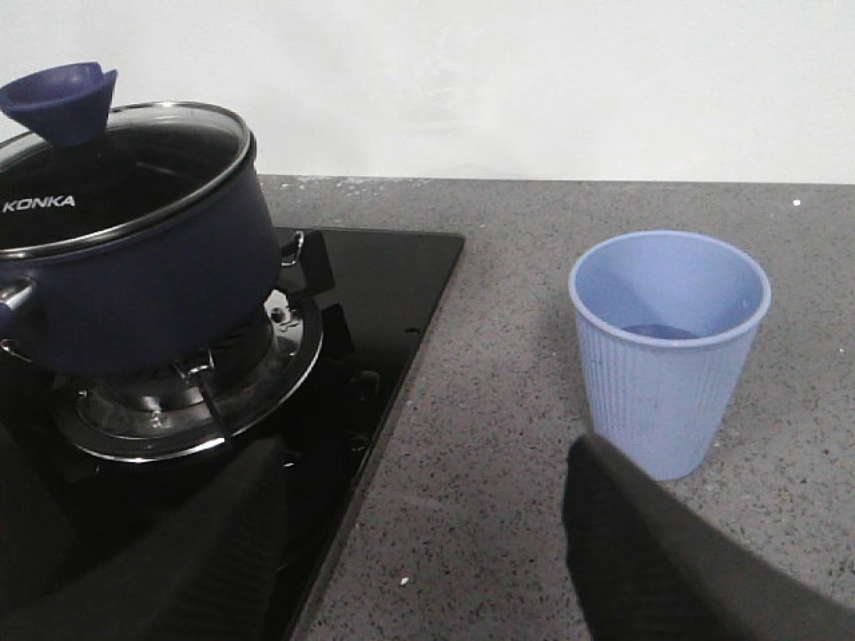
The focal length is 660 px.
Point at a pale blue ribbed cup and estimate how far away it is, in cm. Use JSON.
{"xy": [672, 303], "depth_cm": 32.9}
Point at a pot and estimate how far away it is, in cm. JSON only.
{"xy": [140, 247], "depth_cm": 30.9}
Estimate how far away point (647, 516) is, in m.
0.084
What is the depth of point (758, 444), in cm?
34.5
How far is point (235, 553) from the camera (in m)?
0.080
